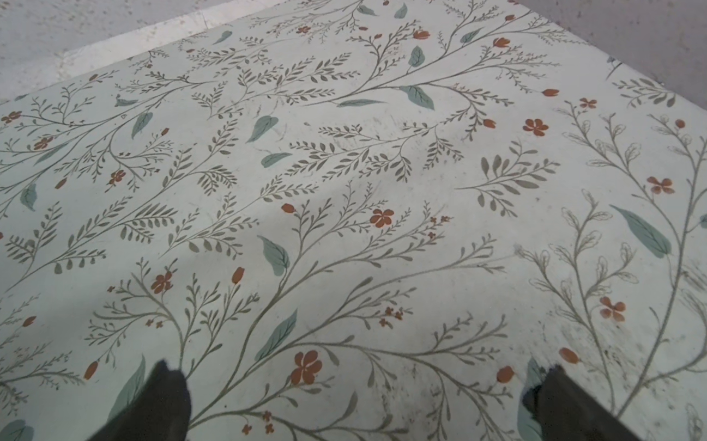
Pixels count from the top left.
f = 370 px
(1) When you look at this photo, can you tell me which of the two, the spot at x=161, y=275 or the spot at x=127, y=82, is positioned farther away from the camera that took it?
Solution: The spot at x=127, y=82
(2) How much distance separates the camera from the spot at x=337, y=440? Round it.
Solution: Approx. 7 in
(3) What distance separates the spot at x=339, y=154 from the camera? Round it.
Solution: Approx. 11 in
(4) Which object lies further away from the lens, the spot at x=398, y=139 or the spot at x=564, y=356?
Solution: The spot at x=398, y=139
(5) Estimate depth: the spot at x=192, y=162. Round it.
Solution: Approx. 11 in
